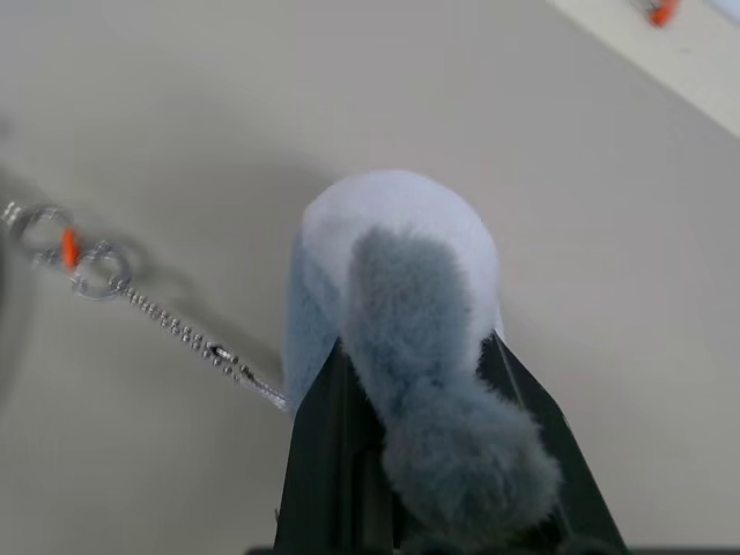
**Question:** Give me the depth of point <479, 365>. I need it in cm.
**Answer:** ~6.5 cm

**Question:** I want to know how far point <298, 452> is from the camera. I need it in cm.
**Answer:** ~6.1 cm

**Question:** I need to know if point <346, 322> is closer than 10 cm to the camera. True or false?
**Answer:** true

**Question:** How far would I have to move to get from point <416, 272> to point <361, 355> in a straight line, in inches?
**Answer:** ~0.5 in

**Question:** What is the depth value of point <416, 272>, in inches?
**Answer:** ~2.5 in

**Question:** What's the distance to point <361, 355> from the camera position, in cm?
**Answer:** ~6.2 cm

